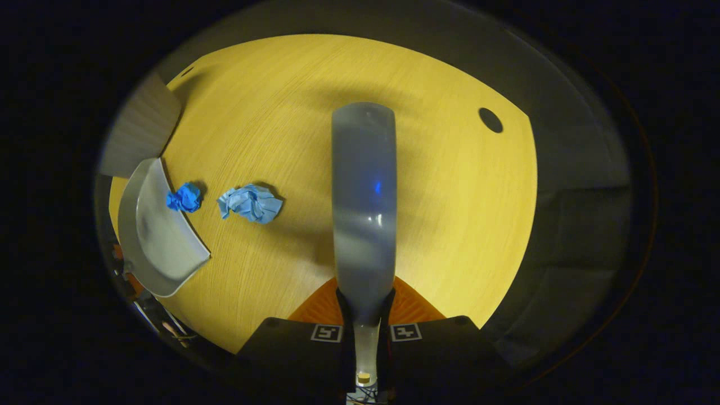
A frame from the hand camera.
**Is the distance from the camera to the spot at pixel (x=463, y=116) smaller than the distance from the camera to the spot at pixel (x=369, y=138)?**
no

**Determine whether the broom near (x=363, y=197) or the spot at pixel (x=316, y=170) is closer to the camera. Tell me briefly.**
The broom near (x=363, y=197), by the look of it.

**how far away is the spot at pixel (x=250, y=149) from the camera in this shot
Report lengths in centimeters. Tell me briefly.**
About 15.5 centimeters from the camera.

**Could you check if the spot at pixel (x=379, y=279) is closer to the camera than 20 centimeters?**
yes

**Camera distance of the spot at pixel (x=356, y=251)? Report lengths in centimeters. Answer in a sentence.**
The depth is 9.3 centimeters.

